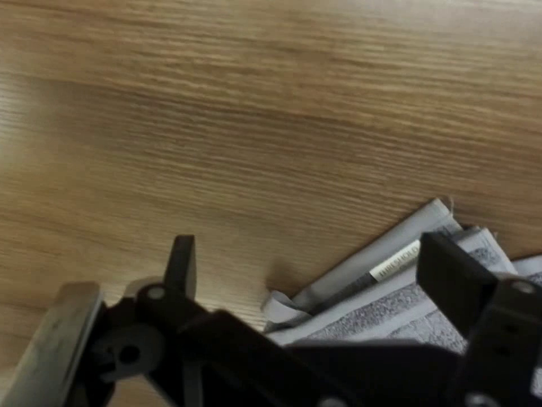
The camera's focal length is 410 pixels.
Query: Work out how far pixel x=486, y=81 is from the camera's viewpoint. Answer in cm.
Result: 26.8
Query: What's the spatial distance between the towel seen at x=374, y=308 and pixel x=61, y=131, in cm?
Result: 26.2
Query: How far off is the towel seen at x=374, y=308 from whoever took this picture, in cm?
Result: 29.4
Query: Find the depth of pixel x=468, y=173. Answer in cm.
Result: 28.6
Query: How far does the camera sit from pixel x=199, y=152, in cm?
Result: 29.7
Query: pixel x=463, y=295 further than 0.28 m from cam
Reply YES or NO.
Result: NO
